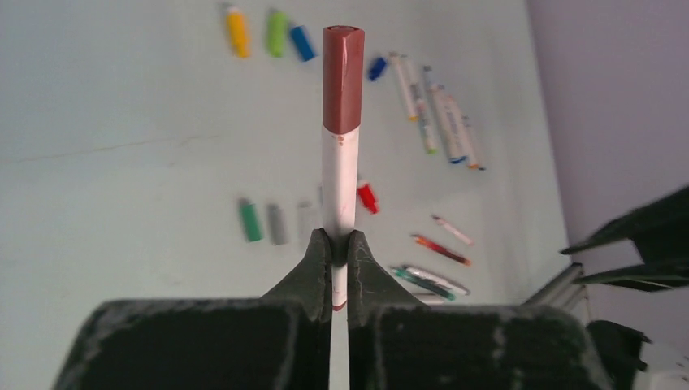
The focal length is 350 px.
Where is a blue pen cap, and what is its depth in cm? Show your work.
Location: (297, 32)
Opposite edges: (295, 27), (308, 59)
Size in pixels = √((308 − 295)² + (59 − 27)²) = 35 px
Physical size ≈ 3.2 cm
Distance = focal length × physical size ÷ size in pixels = 350 × 3.2 ÷ 35 = 32.0 cm
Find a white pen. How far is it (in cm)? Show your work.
Location: (396, 61)
Opposite edges: (393, 52), (415, 120)
Size in pixels = √((415 − 393)² + (120 − 52)²) = 71 px
Physical size ≈ 8.9 cm
Distance = focal length × physical size ÷ size in pixels = 350 × 8.9 ÷ 71 = 43.9 cm
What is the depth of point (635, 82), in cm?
65.4
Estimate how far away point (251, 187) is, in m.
0.298
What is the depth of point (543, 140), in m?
0.719
